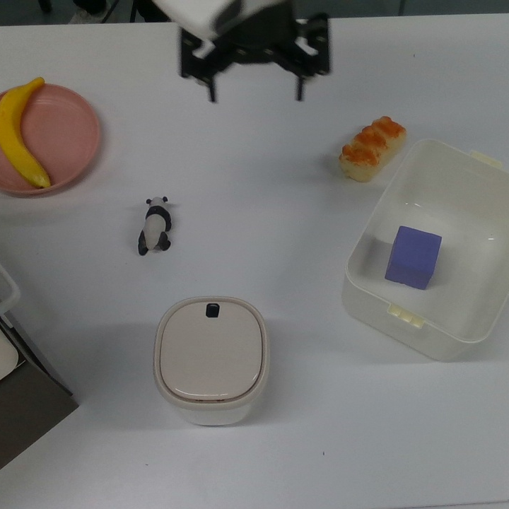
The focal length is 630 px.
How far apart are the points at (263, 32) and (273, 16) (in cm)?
1.8
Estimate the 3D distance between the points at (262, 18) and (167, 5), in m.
0.086
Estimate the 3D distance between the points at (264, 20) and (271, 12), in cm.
0.9
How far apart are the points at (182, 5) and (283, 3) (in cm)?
9.7
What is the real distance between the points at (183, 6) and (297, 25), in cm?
14.8
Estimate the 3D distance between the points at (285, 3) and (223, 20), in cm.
7.2
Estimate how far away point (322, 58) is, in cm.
61.3
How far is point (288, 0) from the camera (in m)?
0.534
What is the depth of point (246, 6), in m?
0.496
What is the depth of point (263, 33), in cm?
54.7
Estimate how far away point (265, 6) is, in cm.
52.3
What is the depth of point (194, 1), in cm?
47.5
